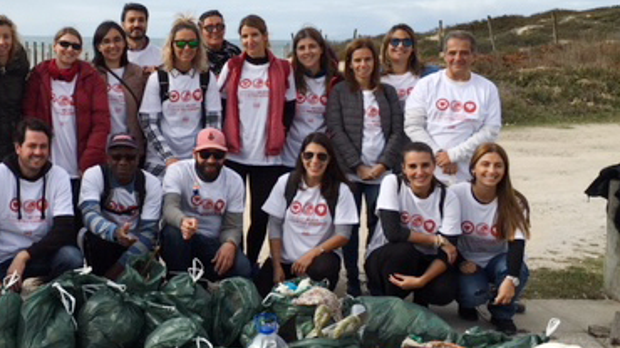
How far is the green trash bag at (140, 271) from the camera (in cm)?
554.7
